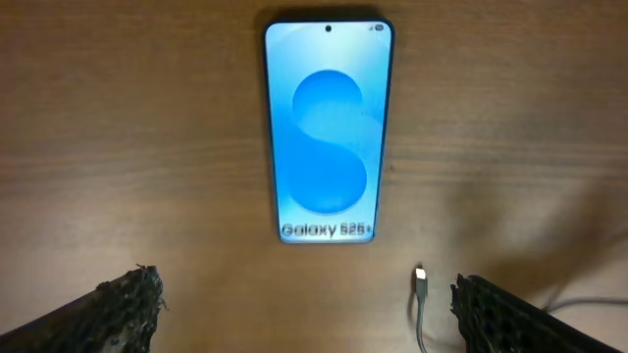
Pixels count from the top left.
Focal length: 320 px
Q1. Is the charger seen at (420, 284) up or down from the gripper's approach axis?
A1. Move the gripper down.

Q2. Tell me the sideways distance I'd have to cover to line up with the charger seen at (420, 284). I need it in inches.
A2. 3.7 inches right or so.

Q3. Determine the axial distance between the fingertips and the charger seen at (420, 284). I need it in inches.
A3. Something like 5.5 inches.

